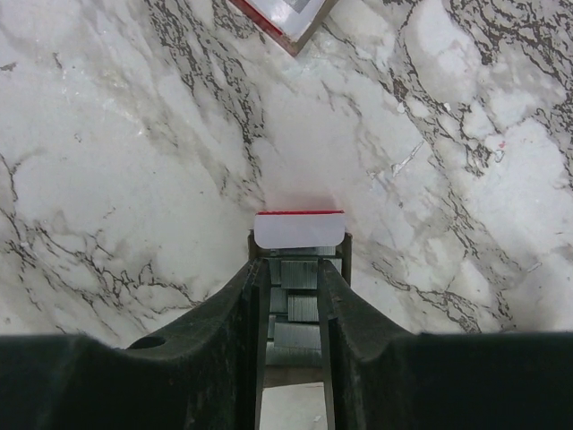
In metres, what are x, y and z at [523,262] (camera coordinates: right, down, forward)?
(0.101, 0.020, 0.160)

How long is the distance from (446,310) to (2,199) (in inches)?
7.76

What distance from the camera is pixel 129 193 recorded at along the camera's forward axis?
0.537ft

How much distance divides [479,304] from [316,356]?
76 millimetres

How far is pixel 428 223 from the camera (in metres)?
0.158

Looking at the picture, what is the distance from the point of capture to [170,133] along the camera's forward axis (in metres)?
0.155

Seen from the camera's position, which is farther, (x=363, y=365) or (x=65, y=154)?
(x=65, y=154)

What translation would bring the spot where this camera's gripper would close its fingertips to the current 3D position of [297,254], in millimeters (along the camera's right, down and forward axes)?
(2, -4, 8)

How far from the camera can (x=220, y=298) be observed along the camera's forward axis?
0.102 m

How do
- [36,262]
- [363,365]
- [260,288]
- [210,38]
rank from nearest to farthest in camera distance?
[363,365]
[260,288]
[210,38]
[36,262]

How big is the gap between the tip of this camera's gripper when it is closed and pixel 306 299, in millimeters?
19

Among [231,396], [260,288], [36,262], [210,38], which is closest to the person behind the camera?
[231,396]

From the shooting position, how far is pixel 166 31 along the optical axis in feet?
0.474

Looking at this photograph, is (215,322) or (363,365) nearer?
(363,365)

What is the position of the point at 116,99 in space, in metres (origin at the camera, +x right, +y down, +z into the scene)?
(-0.065, -0.044, 0.153)

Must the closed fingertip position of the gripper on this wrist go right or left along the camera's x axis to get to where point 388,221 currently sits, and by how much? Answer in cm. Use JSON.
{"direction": "right", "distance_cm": 4.0}

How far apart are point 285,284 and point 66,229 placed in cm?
9.7

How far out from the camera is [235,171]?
6.21 inches

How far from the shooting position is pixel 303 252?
0.156 metres

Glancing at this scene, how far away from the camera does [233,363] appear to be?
0.267 feet

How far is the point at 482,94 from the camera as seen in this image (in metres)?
0.143

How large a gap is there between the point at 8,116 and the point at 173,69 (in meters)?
0.070

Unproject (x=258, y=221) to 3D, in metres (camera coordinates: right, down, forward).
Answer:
(-0.010, 0.003, 0.147)

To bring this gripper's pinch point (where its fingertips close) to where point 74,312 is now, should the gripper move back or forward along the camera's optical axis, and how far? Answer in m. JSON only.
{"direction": "forward", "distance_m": 0.033}

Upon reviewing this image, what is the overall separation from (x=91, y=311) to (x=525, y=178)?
197 millimetres

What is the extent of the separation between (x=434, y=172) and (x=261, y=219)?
0.233 ft
